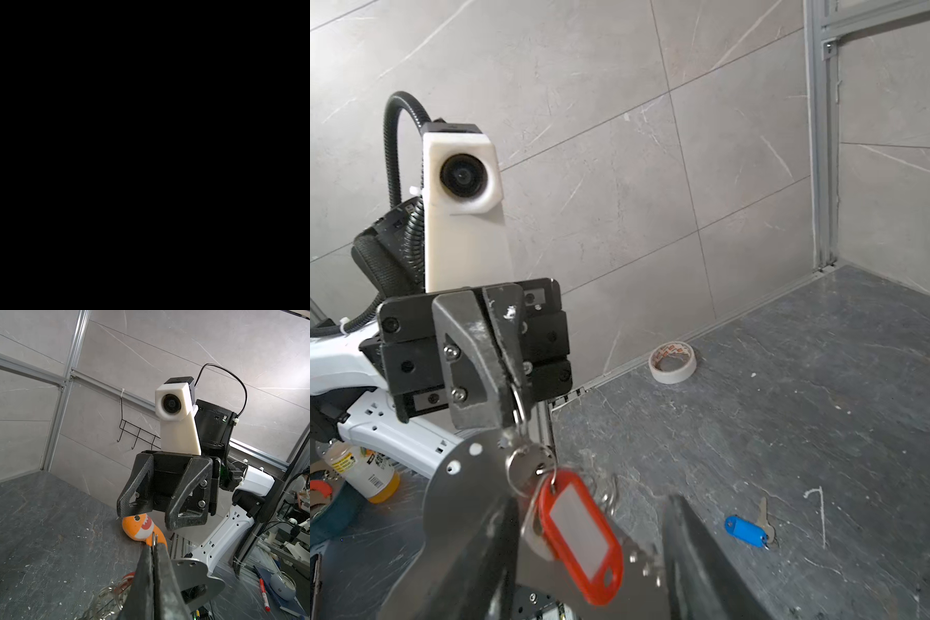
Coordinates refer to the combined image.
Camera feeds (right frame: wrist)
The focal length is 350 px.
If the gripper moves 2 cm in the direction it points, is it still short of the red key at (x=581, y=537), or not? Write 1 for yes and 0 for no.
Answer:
0
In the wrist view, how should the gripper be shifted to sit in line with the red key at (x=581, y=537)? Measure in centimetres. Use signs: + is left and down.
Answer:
[0.2, 2.6]
